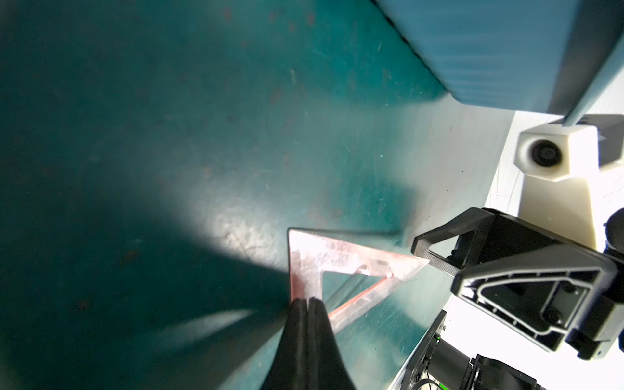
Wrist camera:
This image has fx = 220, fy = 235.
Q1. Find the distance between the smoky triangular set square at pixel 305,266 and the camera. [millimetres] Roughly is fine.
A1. 92

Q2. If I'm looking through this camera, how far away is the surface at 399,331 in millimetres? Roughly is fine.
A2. 252

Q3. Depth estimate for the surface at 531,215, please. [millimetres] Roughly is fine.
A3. 168

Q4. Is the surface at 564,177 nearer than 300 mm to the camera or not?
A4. Yes.

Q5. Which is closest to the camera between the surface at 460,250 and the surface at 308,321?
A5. surface at 308,321

